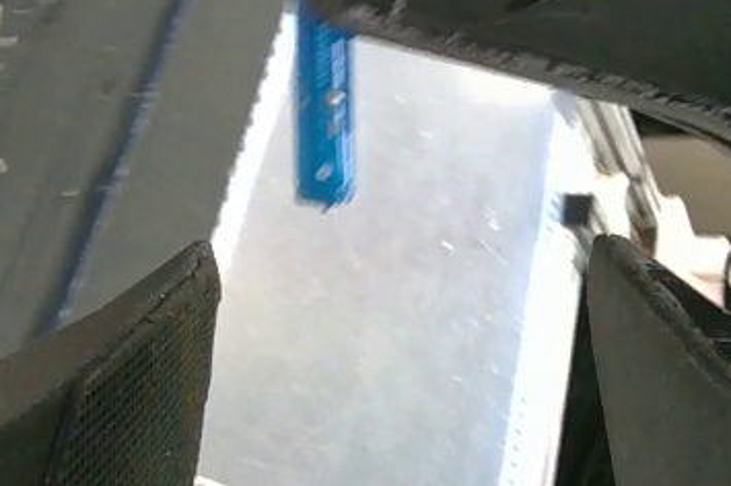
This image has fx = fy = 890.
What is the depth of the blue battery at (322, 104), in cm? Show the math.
True span: about 3.3 cm
Edges: (320, 16), (326, 206)
Span in the image = sqrt((326 - 320)^2 + (206 - 16)^2) = 190 px
Depth = focal length * true span / span in the image = 890 * 3.3 / 190 = 15.5 cm
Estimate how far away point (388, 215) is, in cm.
45.1
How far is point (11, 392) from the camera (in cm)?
8.3
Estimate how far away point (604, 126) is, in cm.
81.5
